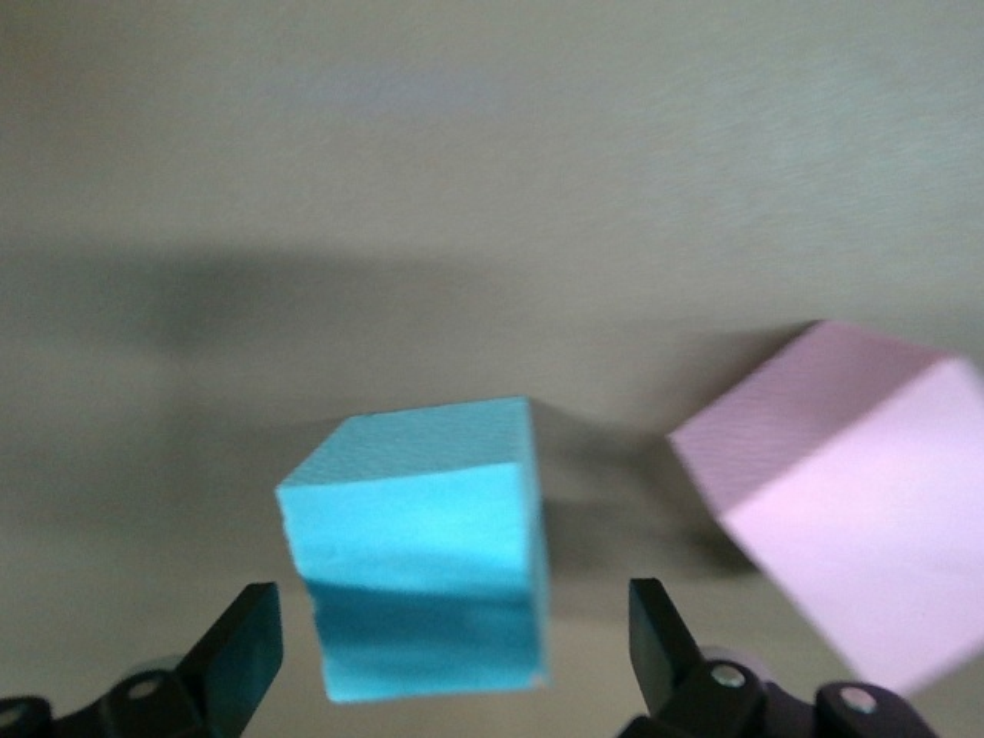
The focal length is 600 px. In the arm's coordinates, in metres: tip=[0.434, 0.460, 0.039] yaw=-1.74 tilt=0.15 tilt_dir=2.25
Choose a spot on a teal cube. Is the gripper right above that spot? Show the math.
Teal cube: pixel (418, 543)
Spot straight below the gripper: (456, 588)
Gap right in the picture ~ -0.004 m
Gap up in the picture ~ 0.029 m
Picture right, in the arm's axes = (cos(yaw), sin(yaw)) = (cos(-1.74), sin(-1.74)) = (-0.168, -0.986)
Picture up, in the arm's axes = (-sin(yaw), cos(yaw)) = (0.986, -0.168)
Move = gap right * picture right + gap up * picture up = -0.004 * (-0.168, -0.986) + 0.029 * (0.986, -0.168) = (0.029, -0.001) m
Goal = tip + move = (0.434, 0.460) + (0.029, -0.001) = (0.463, 0.459) m
Distance to move = sqrt(0.029**2 + (-0.001)**2) = 0.029 m
Lined up (within 0.02 m)? 0.029 >= 0.02, so no
